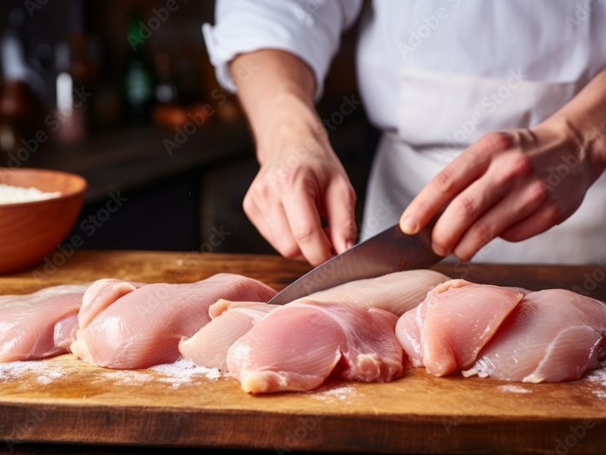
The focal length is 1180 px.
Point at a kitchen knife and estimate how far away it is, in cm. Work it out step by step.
Location: (365, 262)
Opposite edges: (270, 300), (430, 241)
Size in pixels = √((430 − 270)² + (300 − 241)²) = 171 px
Real size ≈ 13.6 cm
Distance = focal length × real size / size in pixels = 1180 × 13.6 / 171 = 93.8 cm
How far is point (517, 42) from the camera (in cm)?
107.3
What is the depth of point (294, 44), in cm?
110.9
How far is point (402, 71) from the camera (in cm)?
111.8
